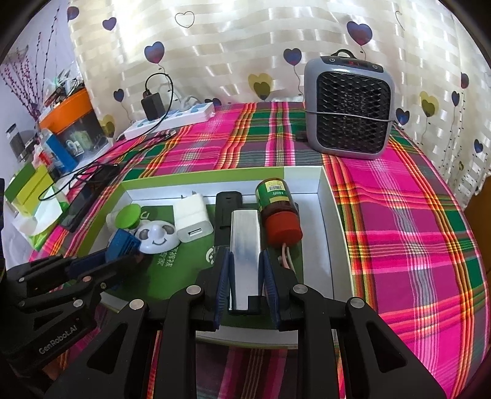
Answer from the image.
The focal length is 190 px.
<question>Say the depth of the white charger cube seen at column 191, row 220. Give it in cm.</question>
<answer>15.8 cm</answer>
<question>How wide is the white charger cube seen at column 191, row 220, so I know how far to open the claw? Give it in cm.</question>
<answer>3.1 cm</answer>
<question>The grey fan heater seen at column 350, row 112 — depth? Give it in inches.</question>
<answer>6.8 in</answer>
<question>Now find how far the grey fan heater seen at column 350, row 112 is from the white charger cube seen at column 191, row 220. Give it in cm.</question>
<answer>20.6 cm</answer>
